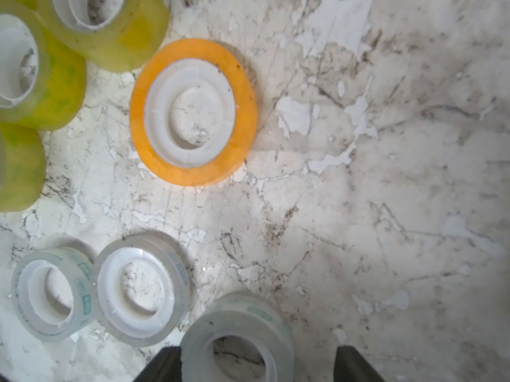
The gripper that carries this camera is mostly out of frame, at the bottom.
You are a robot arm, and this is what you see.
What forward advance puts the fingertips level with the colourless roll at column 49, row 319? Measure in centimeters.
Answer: 3.0 cm.
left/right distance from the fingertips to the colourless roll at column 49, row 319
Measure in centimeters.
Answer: 10.2 cm to the left.
